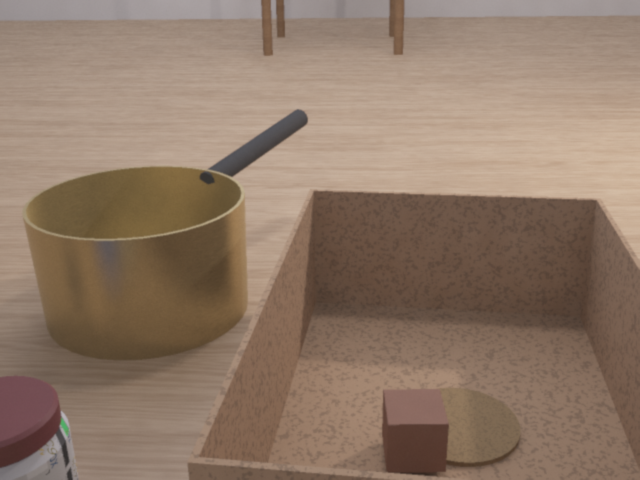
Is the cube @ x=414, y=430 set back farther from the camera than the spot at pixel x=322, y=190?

No

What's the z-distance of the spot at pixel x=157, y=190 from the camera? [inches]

31 in

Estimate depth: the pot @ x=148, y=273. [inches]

24 in

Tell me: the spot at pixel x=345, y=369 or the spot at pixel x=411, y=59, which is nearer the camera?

The spot at pixel x=345, y=369

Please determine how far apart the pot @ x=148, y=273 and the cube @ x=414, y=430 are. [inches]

10 in

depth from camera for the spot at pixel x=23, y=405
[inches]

15 in

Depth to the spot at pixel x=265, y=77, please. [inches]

72 in

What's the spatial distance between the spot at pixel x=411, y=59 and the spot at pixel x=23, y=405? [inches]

71 in

